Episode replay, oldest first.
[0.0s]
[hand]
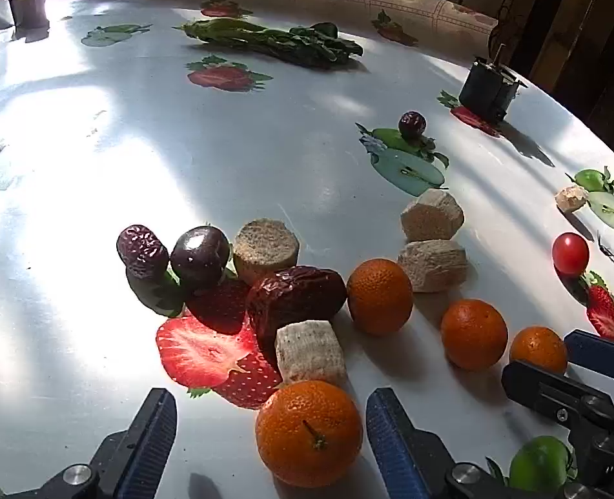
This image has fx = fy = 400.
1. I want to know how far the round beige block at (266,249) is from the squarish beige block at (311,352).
Approximately 2.0 inches.
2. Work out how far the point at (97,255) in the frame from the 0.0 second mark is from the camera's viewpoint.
It's roughly 6.6 inches from the lens.
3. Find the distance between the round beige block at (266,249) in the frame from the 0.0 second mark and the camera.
The camera is 6.6 inches from the round beige block at (266,249) in the frame from the 0.0 second mark.
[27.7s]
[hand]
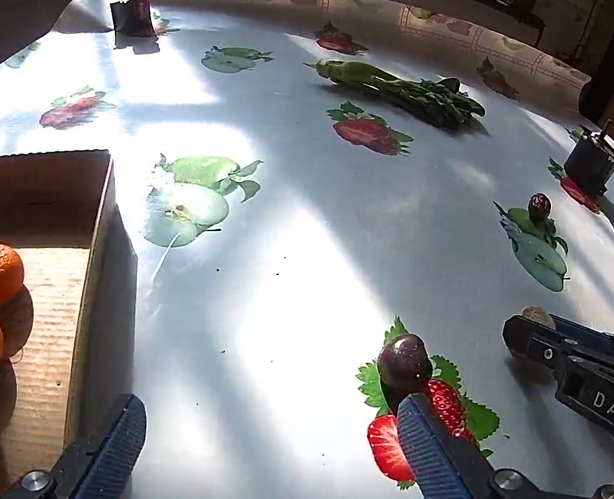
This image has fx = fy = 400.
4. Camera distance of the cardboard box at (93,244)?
The depth is 6.2 inches.
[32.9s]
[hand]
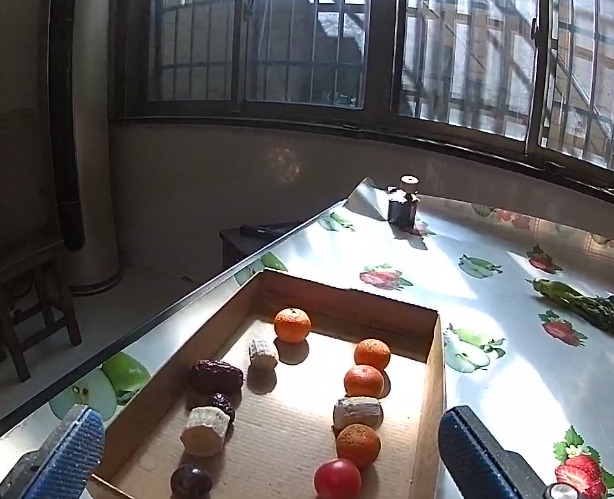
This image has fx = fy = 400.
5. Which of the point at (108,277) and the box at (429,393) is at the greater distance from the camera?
I'd go with the point at (108,277).
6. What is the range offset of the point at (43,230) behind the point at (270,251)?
Depth difference is 43.9 inches.
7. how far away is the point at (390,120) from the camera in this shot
Its depth is about 59.4 inches.
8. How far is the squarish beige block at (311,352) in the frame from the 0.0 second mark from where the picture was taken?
It's about 5.3 inches away.
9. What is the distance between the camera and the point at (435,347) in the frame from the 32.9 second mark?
The camera is 14.0 inches from the point at (435,347) in the frame from the 32.9 second mark.
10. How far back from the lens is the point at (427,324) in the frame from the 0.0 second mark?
Somewhere near 7.3 inches.
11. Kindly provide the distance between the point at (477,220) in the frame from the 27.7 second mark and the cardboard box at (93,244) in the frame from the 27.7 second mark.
I get 10.1 inches.
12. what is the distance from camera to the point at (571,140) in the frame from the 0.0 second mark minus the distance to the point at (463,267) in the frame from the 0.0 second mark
9.0 inches more distance.
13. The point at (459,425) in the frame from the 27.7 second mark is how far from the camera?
6.7 inches or so.
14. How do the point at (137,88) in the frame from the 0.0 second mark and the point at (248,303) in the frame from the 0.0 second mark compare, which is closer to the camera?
The point at (248,303) in the frame from the 0.0 second mark is nearer.
